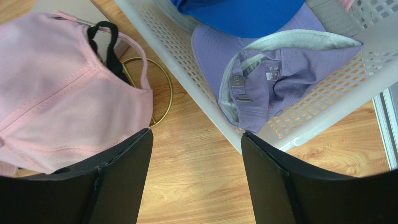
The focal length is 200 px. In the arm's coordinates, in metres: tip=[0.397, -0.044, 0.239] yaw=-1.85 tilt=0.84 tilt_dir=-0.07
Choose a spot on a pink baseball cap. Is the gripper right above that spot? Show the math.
Pink baseball cap: at (61, 103)
Where the gripper would land: (216, 118)
Error right in the picture ≈ -0.120 m
Error up in the picture ≈ 0.023 m
Picture right, in the arm's axes = (cos(yaw), sin(yaw)) = (cos(-1.85), sin(-1.85)) = (-0.276, -0.961)
Picture up, in the arm's axes = (-sin(yaw), cos(yaw)) = (0.961, -0.276)
Move = error right × picture right + error up × picture up = -0.120 × (-0.276, -0.961) + 0.023 × (0.961, -0.276) = (0.055, 0.109) m
Target = tip + move = (0.397, -0.044) + (0.055, 0.109) = (0.452, 0.065) m
Length of the move = √(0.055² + 0.109²) = 0.122 m
Lined up (within 0.02 m)? 0.122 ≥ 0.02, so no
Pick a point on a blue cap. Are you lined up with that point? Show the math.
Blue cap: at (239, 14)
Where the gripper would land: (216, 118)
Error right in the picture ≈ 0.027 m
Error up in the picture ≈ 0.143 m
Picture right, in the arm's axes = (cos(yaw), sin(yaw)) = (cos(-1.85), sin(-1.85)) = (-0.276, -0.961)
Picture up, in the arm's axes = (-sin(yaw), cos(yaw)) = (0.961, -0.276)
Move = error right × picture right + error up × picture up = 0.027 × (-0.276, -0.961) + 0.143 × (0.961, -0.276) = (0.130, -0.065) m
Target = tip + move = (0.397, -0.044) + (0.130, -0.065) = (0.527, -0.109) m
Length of the move = √(0.130² + (-0.065)²) = 0.145 m
Lined up (within 0.02 m)? 0.145 ≥ 0.02, so no
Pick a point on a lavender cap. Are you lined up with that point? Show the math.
Lavender cap: at (261, 70)
Where the gripper would land: (216, 118)
Error right in the picture ≈ 0.060 m
Error up in the picture ≈ 0.067 m
Picture right, in the arm's axes = (cos(yaw), sin(yaw)) = (cos(-1.85), sin(-1.85)) = (-0.276, -0.961)
Picture up, in the arm's axes = (-sin(yaw), cos(yaw)) = (0.961, -0.276)
Move = error right × picture right + error up × picture up = 0.060 × (-0.276, -0.961) + 0.067 × (0.961, -0.276) = (0.048, -0.076) m
Target = tip + move = (0.397, -0.044) + (0.048, -0.076) = (0.445, -0.120) m
Length of the move = √(0.048² + (-0.076)²) = 0.090 m
Lined up (within 0.02 m)? 0.090 ≥ 0.02, so no
